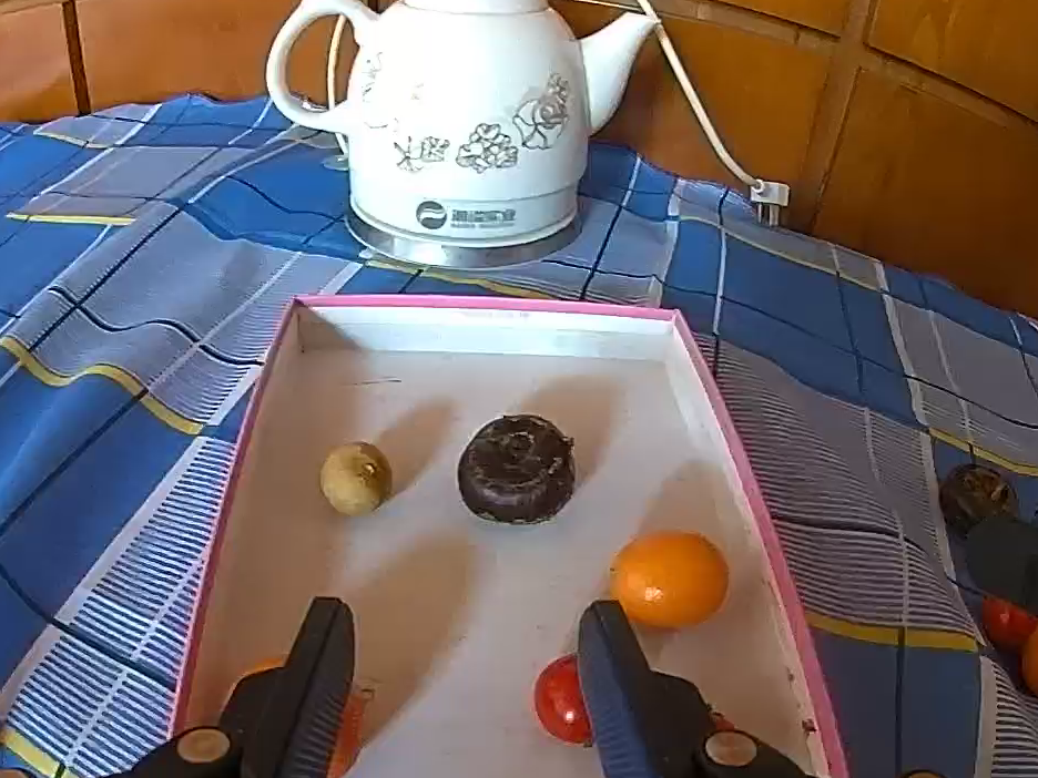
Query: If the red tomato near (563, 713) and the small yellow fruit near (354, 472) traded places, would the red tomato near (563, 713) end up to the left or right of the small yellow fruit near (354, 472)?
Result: Left
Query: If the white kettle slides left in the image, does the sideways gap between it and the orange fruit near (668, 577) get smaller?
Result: No
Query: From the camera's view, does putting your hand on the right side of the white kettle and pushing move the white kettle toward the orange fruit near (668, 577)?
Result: No
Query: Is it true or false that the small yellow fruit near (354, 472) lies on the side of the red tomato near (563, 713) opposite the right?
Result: True
